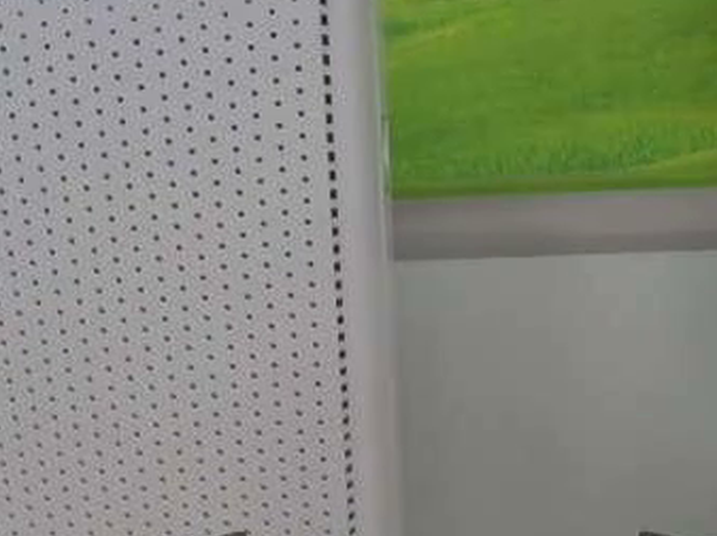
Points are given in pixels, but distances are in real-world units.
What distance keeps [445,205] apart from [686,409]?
44.8 cm

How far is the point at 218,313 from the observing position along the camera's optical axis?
65.8 centimetres

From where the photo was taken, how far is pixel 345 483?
2.199 feet

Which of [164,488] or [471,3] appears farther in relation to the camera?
[471,3]

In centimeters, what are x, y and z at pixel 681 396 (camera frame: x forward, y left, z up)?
(115.1, -45.8, -18.2)

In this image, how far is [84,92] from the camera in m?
0.64

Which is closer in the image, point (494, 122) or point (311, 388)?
point (311, 388)

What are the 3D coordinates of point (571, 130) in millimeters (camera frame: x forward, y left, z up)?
(1114, -281, 179)

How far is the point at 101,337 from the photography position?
2.202ft

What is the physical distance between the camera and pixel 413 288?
117.2 cm

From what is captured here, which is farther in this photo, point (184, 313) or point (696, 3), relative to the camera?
point (696, 3)

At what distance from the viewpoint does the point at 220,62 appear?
629 mm

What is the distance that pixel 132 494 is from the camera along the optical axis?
69.0 centimetres

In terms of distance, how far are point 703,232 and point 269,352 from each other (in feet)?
2.33

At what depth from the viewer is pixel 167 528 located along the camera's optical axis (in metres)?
0.69

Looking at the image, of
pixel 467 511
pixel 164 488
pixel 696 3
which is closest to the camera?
pixel 164 488

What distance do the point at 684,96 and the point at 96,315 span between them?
800 millimetres

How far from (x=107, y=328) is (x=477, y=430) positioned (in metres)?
0.67

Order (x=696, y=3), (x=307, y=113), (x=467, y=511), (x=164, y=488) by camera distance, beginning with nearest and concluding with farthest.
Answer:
(x=307, y=113)
(x=164, y=488)
(x=696, y=3)
(x=467, y=511)

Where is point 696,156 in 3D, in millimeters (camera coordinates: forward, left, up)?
(1100, -446, 146)

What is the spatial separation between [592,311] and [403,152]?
34.0cm

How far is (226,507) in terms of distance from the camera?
683 mm

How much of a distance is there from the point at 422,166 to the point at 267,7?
1.799 feet
